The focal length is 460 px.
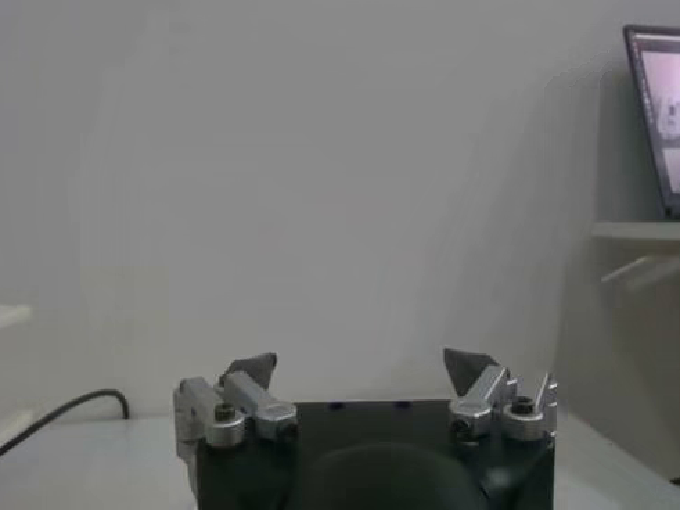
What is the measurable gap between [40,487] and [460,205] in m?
0.575

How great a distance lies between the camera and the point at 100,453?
19.10 inches

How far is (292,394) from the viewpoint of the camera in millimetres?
614

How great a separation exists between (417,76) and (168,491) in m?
0.559

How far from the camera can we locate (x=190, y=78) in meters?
0.557

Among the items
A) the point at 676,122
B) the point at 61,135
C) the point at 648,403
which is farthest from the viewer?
the point at 648,403

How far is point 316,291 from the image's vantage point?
2.010ft

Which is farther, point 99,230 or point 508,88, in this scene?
point 508,88

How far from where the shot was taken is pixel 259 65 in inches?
22.55

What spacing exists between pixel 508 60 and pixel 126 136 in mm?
517

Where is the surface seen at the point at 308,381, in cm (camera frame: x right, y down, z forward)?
(-4.3, 17.1, 61.8)

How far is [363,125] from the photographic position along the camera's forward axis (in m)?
0.606

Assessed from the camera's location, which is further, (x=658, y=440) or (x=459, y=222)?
(x=658, y=440)

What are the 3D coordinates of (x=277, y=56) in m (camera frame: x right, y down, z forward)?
(-0.078, -0.248, 0.576)

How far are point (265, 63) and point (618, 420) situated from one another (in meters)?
0.758

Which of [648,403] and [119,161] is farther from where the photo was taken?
[648,403]

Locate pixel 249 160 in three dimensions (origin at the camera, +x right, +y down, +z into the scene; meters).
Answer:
(-0.113, -0.119, 0.581)

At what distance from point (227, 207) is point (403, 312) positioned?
275 mm

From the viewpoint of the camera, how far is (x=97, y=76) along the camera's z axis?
0.536 m

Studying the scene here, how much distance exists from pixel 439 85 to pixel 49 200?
1.672 ft

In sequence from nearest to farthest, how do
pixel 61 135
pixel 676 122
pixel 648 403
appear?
pixel 61 135 < pixel 676 122 < pixel 648 403

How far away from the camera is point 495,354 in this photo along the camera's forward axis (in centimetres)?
67.3

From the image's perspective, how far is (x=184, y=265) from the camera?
22.71 inches
